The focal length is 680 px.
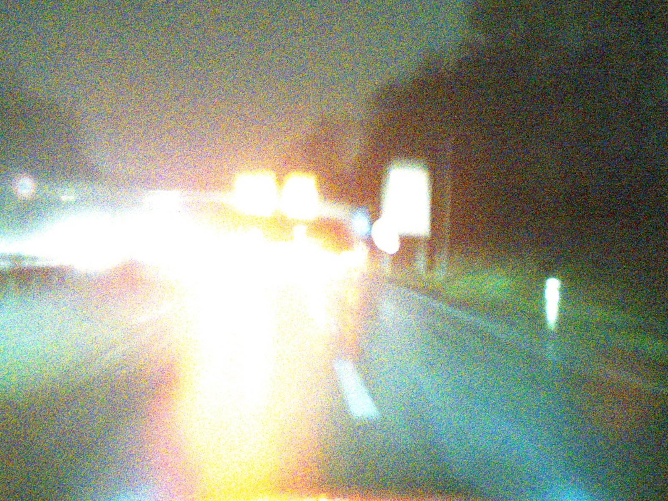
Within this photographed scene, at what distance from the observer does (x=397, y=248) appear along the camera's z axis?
37.5 meters

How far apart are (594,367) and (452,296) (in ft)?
39.8

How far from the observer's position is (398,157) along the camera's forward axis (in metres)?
37.1

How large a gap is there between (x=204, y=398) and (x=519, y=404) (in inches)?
124

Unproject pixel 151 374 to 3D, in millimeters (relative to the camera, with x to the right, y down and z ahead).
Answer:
(-2194, 1417, 8146)

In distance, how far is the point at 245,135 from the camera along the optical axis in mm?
76716

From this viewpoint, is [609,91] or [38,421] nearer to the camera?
[38,421]

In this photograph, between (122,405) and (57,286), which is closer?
(122,405)

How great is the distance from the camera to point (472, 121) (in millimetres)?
26918

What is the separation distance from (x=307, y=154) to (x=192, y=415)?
7458cm

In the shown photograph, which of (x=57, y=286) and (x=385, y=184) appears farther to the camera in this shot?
(x=385, y=184)

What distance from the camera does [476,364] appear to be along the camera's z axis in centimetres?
906

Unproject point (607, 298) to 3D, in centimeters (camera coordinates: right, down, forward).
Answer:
(698, 117, 1734)

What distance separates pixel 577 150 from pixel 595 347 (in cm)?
1237

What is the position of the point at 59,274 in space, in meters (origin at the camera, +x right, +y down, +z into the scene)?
(-9.89, 0.80, 24.39)

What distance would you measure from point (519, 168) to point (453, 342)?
2084 cm

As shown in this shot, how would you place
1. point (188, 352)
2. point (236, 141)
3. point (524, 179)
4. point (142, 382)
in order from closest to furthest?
point (142, 382), point (188, 352), point (524, 179), point (236, 141)

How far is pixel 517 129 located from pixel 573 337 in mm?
18439

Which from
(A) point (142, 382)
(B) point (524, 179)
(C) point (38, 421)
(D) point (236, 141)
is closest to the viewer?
(C) point (38, 421)

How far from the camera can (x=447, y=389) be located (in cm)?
744

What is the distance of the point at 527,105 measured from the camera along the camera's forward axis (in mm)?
23869

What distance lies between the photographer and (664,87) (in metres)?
17.5

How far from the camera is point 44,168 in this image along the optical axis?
78.8ft
